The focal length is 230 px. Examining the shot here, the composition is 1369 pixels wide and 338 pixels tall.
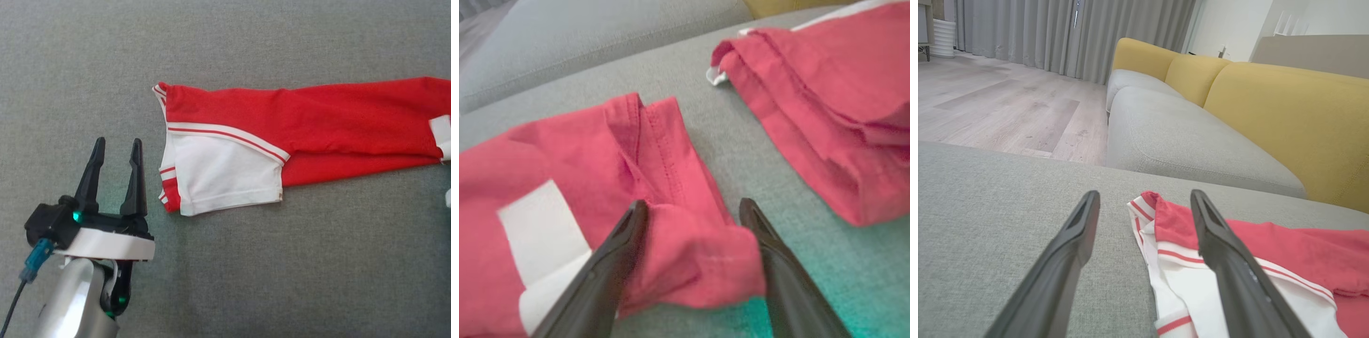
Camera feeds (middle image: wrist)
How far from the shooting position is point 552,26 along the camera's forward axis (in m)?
0.411

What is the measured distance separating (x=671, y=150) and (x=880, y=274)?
0.324 ft

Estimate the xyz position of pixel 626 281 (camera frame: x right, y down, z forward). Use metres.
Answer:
(-0.021, 0.041, 0.081)

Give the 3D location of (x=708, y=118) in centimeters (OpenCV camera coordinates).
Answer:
(1.5, -3.1, 14.6)

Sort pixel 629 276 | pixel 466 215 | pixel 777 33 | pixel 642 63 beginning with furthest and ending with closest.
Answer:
pixel 642 63 → pixel 777 33 → pixel 466 215 → pixel 629 276

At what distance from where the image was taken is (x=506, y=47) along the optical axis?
41.0cm

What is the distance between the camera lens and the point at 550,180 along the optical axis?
0.344ft

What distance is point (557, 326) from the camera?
5.4 centimetres

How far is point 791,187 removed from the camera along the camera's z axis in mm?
107

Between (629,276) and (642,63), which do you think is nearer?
(629,276)

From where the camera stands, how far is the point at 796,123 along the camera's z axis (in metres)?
0.110

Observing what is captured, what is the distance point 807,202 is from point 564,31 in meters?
0.457

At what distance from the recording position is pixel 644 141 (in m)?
0.118

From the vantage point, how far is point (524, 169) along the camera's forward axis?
0.358ft

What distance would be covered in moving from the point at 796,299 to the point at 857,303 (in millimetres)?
34

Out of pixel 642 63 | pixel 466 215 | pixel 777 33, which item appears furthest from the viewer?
pixel 642 63

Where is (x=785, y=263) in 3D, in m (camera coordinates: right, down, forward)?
(0.032, 0.030, 0.070)

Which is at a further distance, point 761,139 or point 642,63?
point 642,63

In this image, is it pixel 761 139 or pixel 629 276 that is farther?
pixel 761 139

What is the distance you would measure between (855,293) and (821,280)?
0.011 m

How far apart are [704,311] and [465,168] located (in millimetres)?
127

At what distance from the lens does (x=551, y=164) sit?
112 millimetres

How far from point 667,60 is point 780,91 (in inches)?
5.26
